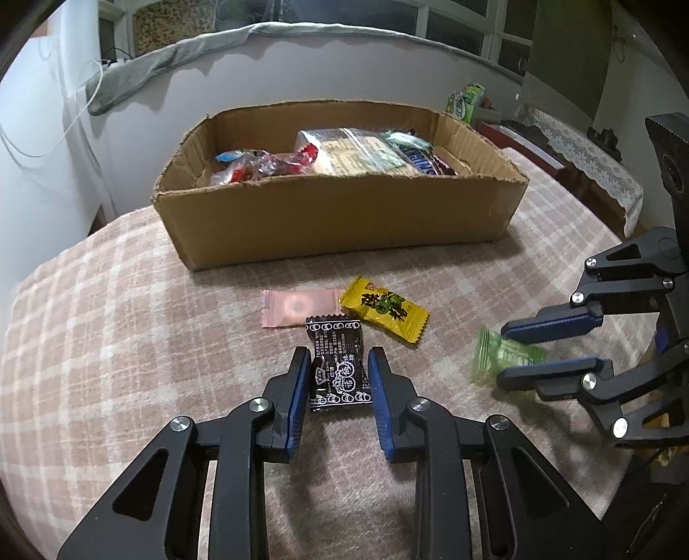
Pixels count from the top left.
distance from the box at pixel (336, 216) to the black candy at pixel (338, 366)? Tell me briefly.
They're about 81 mm apart.
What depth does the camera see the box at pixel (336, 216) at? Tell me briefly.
Its depth is about 146 mm.
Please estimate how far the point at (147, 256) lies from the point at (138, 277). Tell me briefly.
Roughly 21 mm in a straight line.
